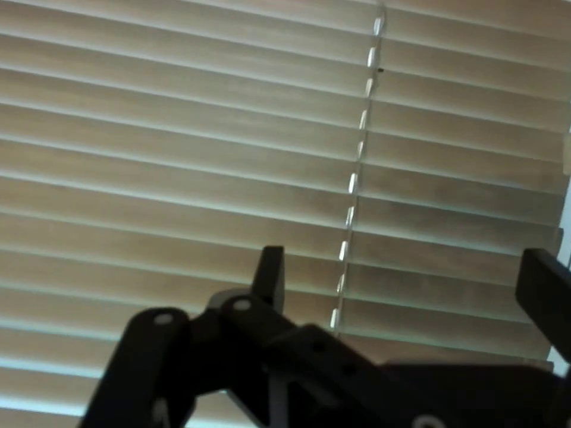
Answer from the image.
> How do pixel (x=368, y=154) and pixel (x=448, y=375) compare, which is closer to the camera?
pixel (x=448, y=375)
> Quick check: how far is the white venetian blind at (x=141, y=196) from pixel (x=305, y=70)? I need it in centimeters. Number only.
11.4
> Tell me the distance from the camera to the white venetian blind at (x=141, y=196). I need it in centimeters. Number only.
23.9
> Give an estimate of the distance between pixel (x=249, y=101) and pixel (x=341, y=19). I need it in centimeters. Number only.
7.3
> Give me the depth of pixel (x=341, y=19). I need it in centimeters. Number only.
25.2
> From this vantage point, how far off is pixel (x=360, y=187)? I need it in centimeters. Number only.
24.3
